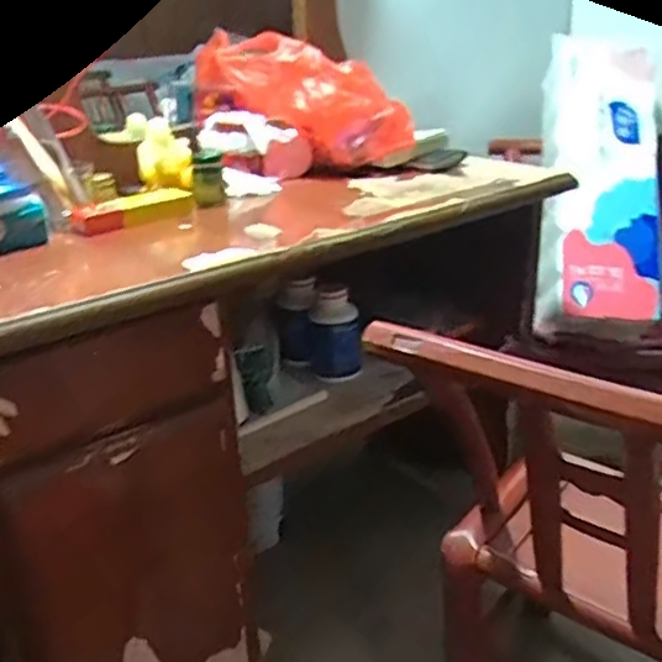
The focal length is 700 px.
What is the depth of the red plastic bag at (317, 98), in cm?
100.6
